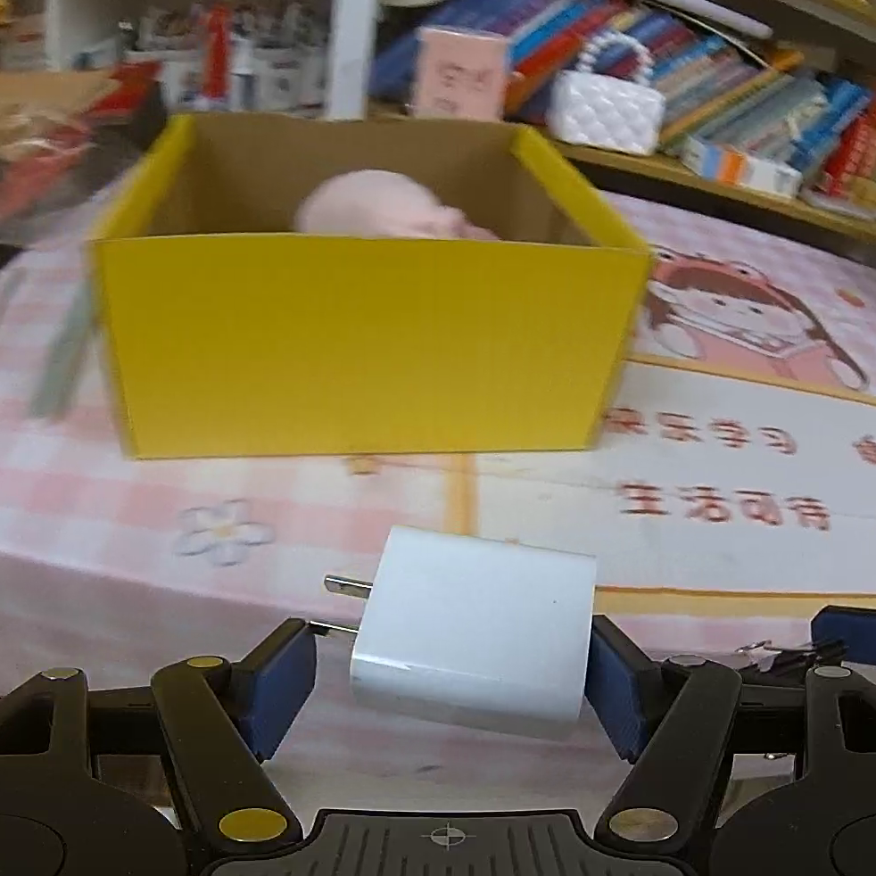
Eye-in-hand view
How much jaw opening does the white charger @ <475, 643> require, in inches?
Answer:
About 1.9 inches, judging by the image.
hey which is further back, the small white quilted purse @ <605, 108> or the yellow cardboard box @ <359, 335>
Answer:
That would be the small white quilted purse.
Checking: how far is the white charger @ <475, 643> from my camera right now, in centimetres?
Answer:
I'd say 13.2 centimetres.
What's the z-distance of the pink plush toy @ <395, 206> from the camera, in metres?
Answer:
0.328 metres.
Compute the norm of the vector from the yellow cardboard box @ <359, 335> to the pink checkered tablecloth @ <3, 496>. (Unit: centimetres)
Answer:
My estimate is 19.0 centimetres.
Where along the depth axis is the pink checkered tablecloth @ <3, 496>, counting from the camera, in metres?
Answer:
The pink checkered tablecloth @ <3, 496> sits about 0.268 metres away.
